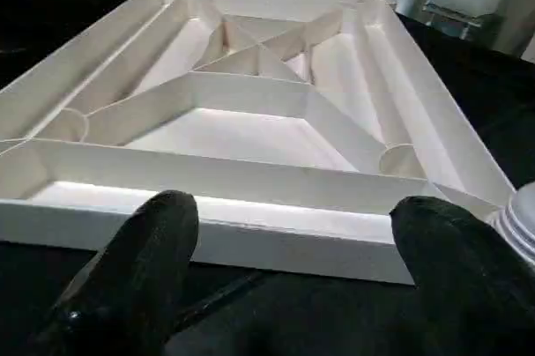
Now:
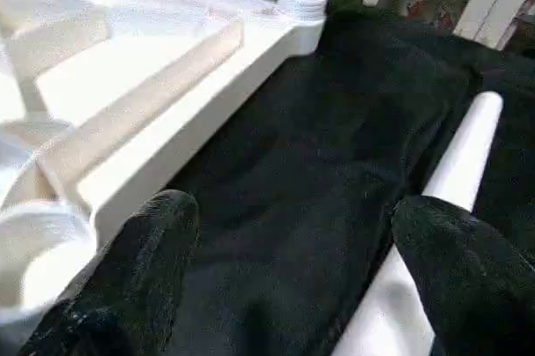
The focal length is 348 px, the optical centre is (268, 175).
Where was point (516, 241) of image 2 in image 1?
out of view
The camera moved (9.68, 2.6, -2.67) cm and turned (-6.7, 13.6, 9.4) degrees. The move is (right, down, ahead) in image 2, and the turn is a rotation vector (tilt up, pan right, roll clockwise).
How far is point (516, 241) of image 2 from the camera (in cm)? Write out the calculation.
Same point in image 1: out of view, so can't triangulate
Depth by eye: about 22.0 cm
